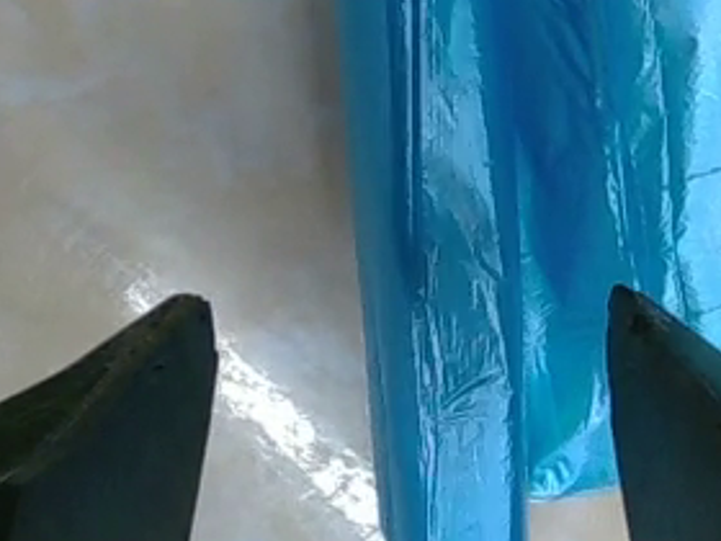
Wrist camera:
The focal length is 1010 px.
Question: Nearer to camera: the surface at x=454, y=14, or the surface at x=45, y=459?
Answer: Looks like the surface at x=45, y=459.

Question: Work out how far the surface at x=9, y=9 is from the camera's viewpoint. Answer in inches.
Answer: Depth: 6.9 inches.

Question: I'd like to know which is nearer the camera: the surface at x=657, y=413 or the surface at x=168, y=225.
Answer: The surface at x=657, y=413, by the look of it.

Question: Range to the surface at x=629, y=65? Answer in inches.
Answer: Looks like 6.8 inches.

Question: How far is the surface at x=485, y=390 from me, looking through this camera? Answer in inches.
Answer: Somewhere near 6.5 inches.

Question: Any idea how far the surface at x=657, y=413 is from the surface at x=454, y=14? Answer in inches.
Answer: Roughly 2.7 inches in a straight line.

